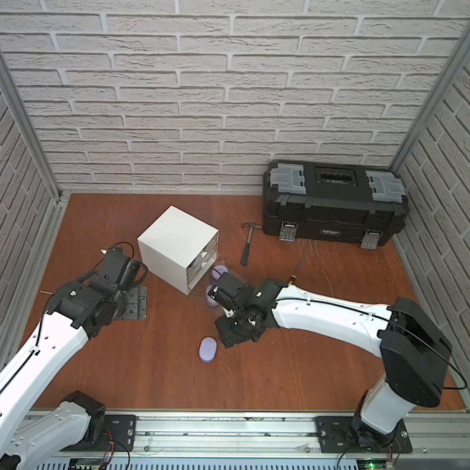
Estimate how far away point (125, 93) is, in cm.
96.8
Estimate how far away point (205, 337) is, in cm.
87.1
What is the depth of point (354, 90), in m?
0.961
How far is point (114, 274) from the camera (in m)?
0.572
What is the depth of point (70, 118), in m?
1.028
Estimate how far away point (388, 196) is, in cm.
98.1
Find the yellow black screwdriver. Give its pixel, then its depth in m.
(304, 251), 1.068 m
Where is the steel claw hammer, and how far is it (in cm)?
(251, 226), 112.0 cm
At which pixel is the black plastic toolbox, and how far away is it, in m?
(304, 199), 0.980 m
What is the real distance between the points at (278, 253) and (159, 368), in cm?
49.0
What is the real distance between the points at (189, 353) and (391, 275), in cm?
65.0
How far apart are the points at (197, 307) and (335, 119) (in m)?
0.702
